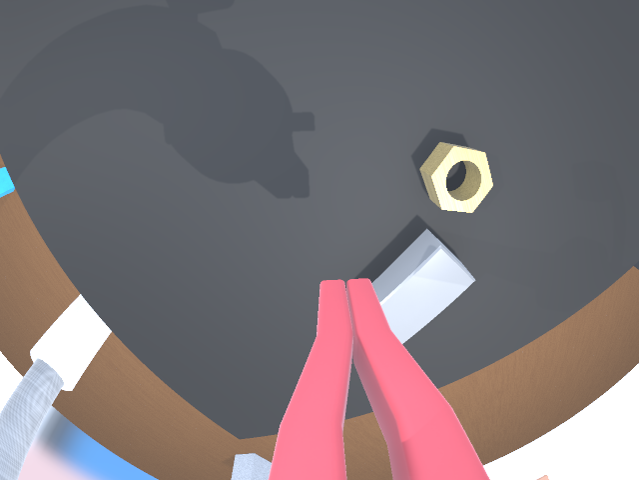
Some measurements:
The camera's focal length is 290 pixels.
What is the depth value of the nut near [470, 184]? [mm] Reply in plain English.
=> Depth: 163 mm.
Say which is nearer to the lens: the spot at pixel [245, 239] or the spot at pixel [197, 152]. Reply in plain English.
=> the spot at pixel [197, 152]
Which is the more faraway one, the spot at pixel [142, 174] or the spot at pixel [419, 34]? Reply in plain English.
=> The farther one is the spot at pixel [142, 174].
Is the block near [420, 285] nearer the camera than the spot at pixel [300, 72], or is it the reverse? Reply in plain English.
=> The spot at pixel [300, 72] is the nearer one.
